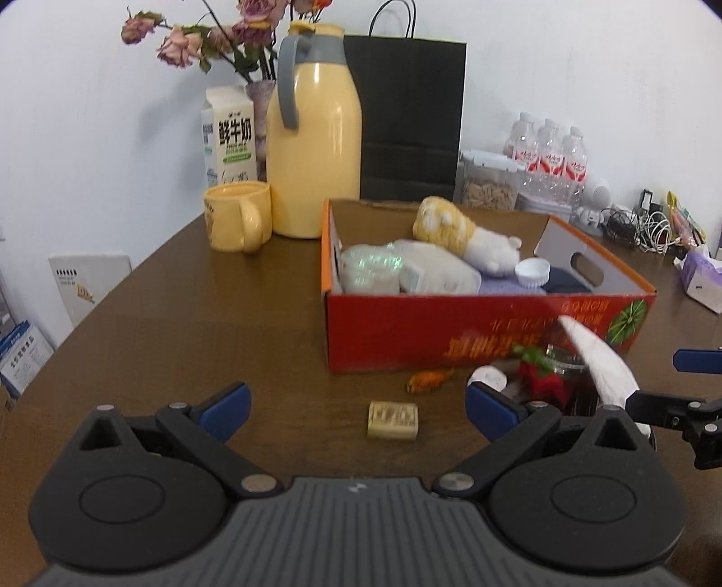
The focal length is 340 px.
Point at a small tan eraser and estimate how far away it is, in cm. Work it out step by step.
Pixel: (389, 421)
Opposite edges: (368, 419), (418, 422)
Span in the image = √((418 − 368)² + (422 − 419)²) = 50 px
True span ≈ 3.1 cm
Distance from the camera = focal length × true span ÷ span in the image = 340 × 3.1 ÷ 50 = 21.1 cm
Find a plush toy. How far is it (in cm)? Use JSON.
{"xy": [442, 225], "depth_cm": 33.6}
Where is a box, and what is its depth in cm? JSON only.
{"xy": [226, 115], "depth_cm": 44.3}
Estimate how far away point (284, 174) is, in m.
0.426
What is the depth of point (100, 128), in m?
0.589
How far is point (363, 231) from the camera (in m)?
0.421
